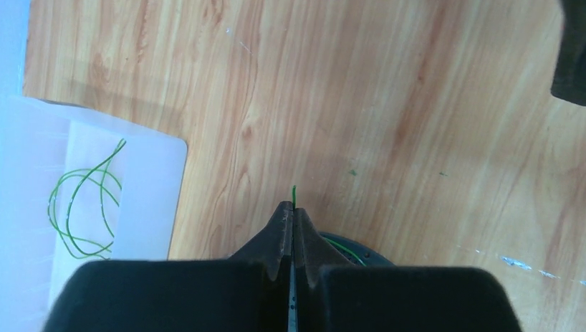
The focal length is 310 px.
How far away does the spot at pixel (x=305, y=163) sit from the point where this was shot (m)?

0.22

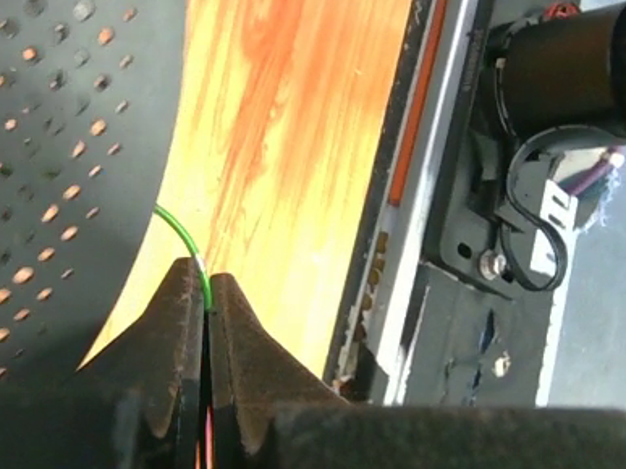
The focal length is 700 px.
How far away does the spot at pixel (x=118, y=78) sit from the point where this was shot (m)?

0.10

